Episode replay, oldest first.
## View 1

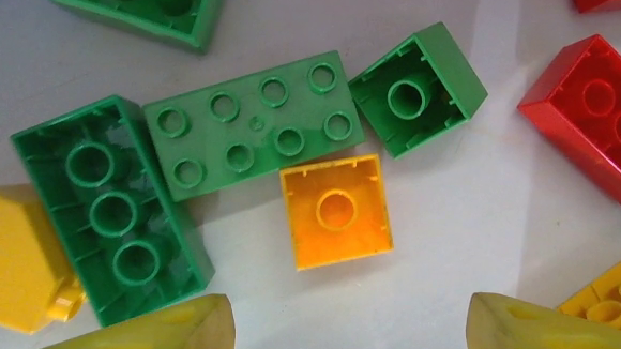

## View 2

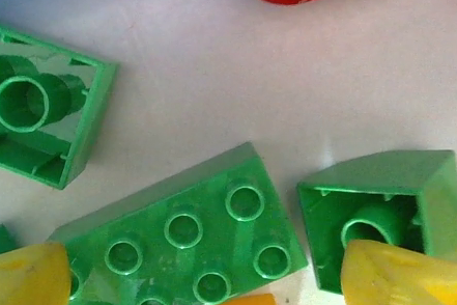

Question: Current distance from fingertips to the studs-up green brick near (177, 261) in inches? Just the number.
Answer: 0.4

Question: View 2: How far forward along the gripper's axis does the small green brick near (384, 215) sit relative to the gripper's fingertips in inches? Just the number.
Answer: 0.2

